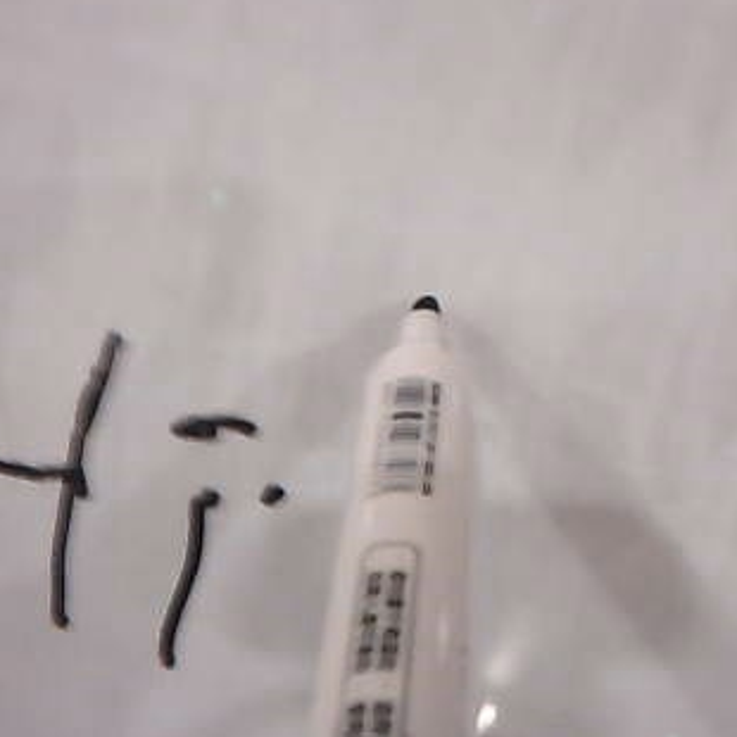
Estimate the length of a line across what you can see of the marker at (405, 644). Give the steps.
True span ≈ 1.5 cm
Endpoints: (323, 634), (467, 653)
Span in pixels = √((467 − 323)² + (653 − 634)²) = 145 px
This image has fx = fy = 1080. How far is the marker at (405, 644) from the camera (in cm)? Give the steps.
Distance from the camera = focal length × true span / span in pixels = 1080 × 1.5 / 145 = 11.2 cm
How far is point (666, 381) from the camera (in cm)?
18.8
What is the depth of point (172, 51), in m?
0.186
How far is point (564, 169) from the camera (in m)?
0.180
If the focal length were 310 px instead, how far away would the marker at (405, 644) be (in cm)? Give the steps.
Distance from the camera = focal length × true span / span in pixels = 310 × 1.5 / 145 = 3.2 cm
